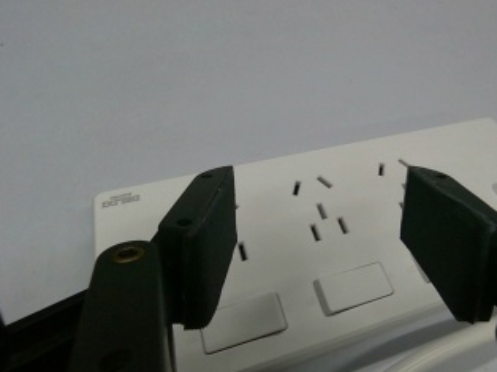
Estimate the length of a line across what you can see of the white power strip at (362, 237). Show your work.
True span ≈ 8.5 cm
Endpoints: (332, 148), (392, 325)
Span in the image = sqrt((392 - 332)^2 + (325 - 148)^2) = 187 px
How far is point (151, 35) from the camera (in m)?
0.245
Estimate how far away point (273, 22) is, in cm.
26.7
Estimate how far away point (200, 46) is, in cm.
24.3
